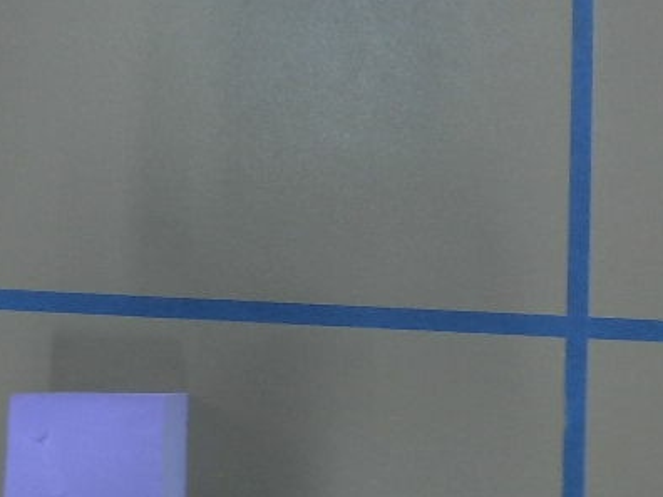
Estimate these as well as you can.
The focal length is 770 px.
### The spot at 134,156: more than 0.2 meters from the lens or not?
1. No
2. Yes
2

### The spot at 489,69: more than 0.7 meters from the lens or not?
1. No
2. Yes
1

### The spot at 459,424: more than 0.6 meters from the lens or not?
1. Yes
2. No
2

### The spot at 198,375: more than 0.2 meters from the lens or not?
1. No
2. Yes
2

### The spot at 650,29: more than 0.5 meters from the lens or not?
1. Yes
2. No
2

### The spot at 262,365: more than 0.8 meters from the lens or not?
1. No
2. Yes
1

